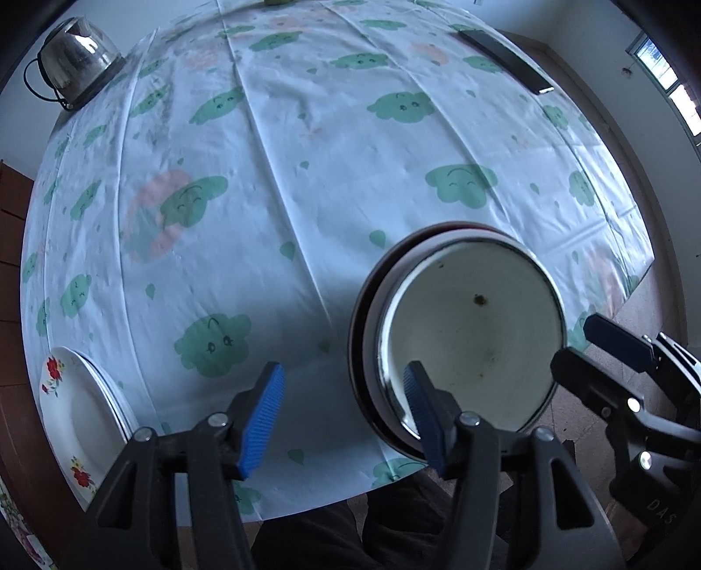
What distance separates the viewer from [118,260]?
18.6 centimetres

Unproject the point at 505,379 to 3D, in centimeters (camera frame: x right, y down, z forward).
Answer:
(9.8, 4.8, 13.6)

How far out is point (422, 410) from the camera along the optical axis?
0.089 meters

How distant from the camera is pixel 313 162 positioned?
0.635ft

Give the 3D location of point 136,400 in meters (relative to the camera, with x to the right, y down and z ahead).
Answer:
(-0.182, 0.089, 0.172)

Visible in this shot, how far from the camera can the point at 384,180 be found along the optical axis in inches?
7.55

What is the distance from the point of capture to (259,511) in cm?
16.2

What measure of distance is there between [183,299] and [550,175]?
0.365m

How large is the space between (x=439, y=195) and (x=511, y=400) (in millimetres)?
156

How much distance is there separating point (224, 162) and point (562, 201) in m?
0.328

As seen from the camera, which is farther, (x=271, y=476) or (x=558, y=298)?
(x=271, y=476)

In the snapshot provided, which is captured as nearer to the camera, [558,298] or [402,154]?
[558,298]

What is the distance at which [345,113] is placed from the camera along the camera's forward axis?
200mm

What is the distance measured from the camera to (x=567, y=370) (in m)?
0.088

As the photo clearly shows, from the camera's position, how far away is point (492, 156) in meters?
0.196

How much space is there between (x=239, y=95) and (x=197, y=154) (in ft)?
0.276

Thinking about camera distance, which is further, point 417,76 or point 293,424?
point 417,76

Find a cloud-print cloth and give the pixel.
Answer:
[307,144]
